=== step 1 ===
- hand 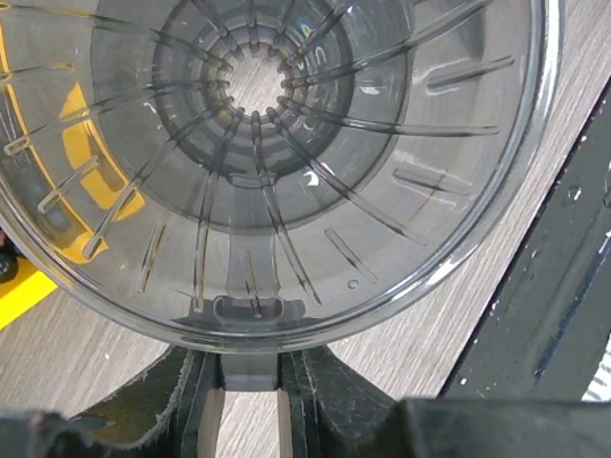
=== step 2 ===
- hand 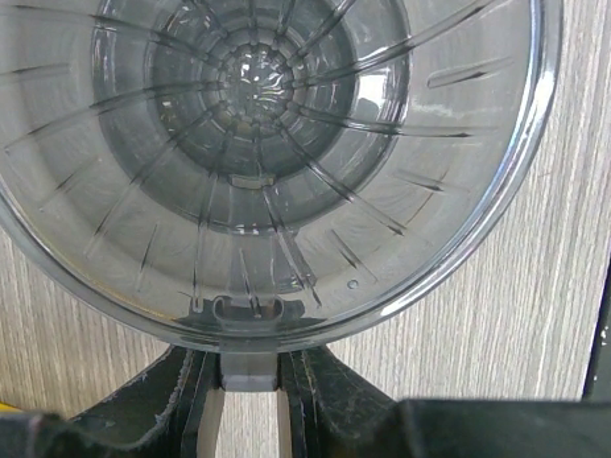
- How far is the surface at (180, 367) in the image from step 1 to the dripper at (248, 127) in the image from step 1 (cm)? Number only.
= 9.0
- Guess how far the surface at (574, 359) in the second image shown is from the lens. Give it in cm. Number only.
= 31.6
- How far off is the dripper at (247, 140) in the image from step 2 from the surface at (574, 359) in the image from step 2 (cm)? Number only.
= 25.4
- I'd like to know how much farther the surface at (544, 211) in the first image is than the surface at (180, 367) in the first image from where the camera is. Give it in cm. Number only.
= 29.3
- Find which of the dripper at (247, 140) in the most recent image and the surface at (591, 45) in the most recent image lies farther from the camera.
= surface at (591, 45) in the most recent image
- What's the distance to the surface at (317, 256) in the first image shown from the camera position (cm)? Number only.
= 12.3
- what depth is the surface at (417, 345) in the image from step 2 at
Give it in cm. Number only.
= 30.2
